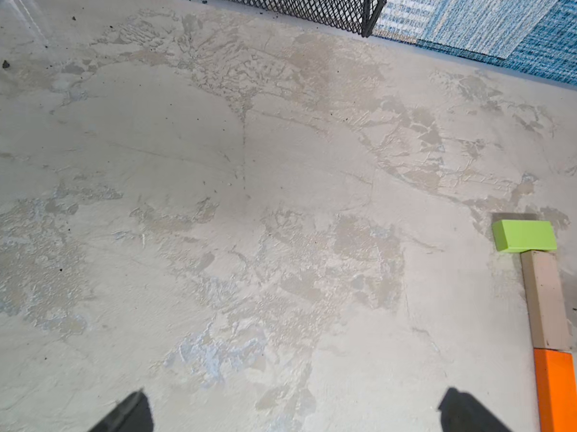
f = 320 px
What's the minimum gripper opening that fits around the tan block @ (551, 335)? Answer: 35 millimetres, roughly.
